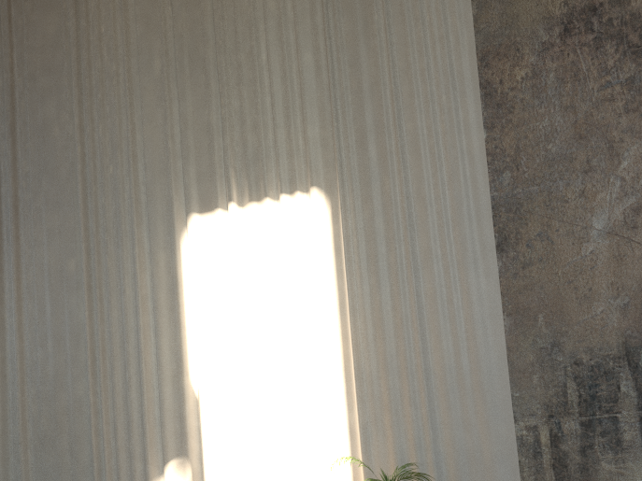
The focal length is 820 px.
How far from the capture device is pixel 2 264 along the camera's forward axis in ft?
36.4

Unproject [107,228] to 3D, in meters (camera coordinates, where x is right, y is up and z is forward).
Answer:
(-2.64, 0.14, 10.43)

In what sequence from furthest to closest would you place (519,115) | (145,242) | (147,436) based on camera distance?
(145,242), (147,436), (519,115)

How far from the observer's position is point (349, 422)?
8.67 m

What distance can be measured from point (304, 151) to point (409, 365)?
2.77 meters

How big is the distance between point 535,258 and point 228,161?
371 cm

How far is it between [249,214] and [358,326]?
1911 mm

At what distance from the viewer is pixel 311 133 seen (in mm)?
9537

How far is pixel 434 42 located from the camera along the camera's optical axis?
361 inches

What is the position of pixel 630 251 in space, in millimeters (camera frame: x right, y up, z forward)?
(2998, -110, 8045)

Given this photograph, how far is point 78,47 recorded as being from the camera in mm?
11210

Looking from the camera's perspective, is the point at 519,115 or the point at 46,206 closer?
the point at 519,115

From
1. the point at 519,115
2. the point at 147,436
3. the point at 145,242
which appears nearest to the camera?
the point at 519,115

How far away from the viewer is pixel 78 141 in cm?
1084

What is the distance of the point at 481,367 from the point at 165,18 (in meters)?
5.85

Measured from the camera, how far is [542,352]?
815cm

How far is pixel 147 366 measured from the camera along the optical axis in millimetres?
9792

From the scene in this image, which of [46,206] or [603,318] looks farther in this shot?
[46,206]

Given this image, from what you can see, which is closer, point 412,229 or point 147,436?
point 412,229

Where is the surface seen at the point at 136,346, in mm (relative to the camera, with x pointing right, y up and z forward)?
(-2238, -1283, 9944)

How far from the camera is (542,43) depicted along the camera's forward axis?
8.87 meters

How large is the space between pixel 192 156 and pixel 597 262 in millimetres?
4838

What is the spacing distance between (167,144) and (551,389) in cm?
538
